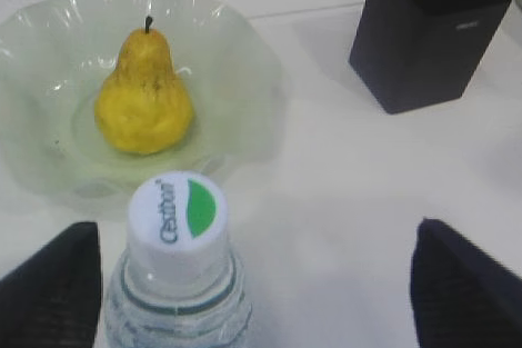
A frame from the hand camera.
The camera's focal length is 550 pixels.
To place a caption next to the pear outside the gap between the pear and the gripper, should it sit to the left or right of the pear? Answer in JSON.
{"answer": "left"}
With equal real widths, which would appear wider in the image: the bottle at 177,305 or the pear? Answer in JSON.
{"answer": "the bottle"}
Assuming x increases rightward, does the bottle at 177,305 have a smaller x-coordinate than the image's centre pixel? Answer in JSON.
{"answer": "yes"}
A shout from the camera bounces off each object. Which of the bottle at 177,305 or the pear sends its echo back slower? Answer in JSON.
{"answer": "the pear"}
